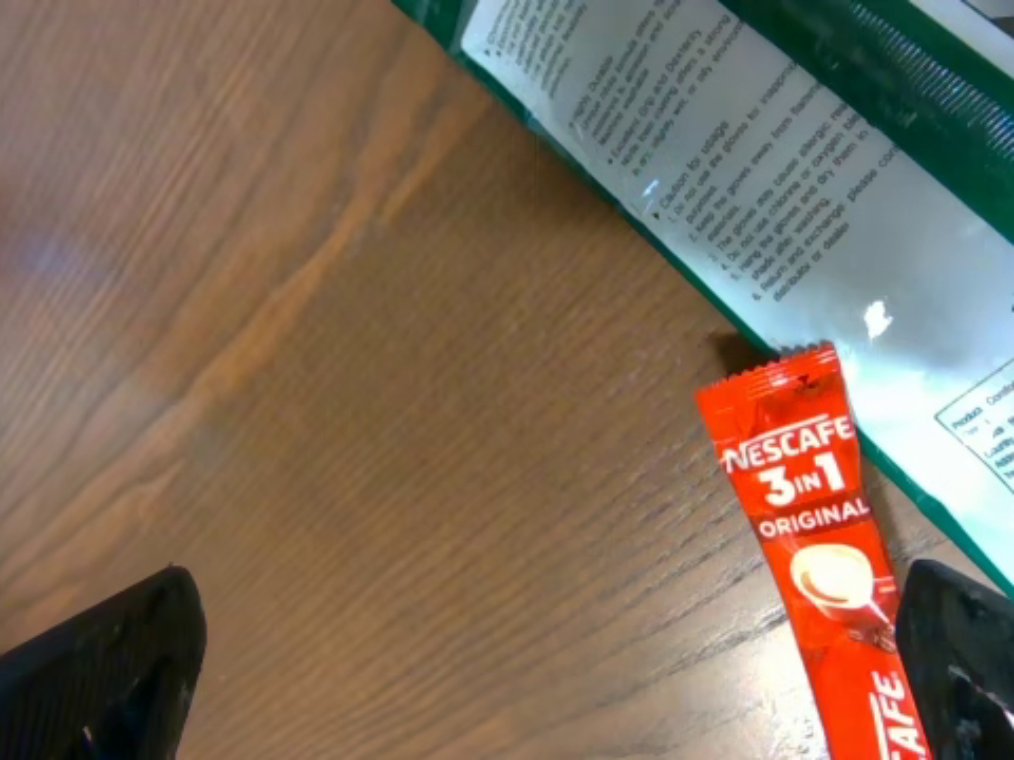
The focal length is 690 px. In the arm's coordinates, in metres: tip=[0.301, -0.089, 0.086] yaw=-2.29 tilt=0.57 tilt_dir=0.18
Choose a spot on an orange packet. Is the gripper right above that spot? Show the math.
Orange packet: at (778, 410)
Where the gripper would land: (706, 480)
Error right in the image: about 0.020 m
Error up in the image: about 0.021 m
Image right, in the arm's axes = (cos(yaw), sin(yaw)) = (cos(-2.29), sin(-2.29)) = (-0.659, -0.752)
Image up, in the arm's axes = (-sin(yaw), cos(yaw)) = (0.752, -0.659)
Move = error right * image right + error up * image up = 0.020 * (-0.659, -0.752) + 0.021 * (0.752, -0.659) = (0.003, -0.029) m
New position = tip + move = (0.301, -0.089) + (0.003, -0.029) = (0.304, -0.118) m
Length of the move = sqrt(0.003^2 + (-0.029)^2) = 0.029 m
Lined up (within 0.02 m)? 0.029 >= 0.02, so no
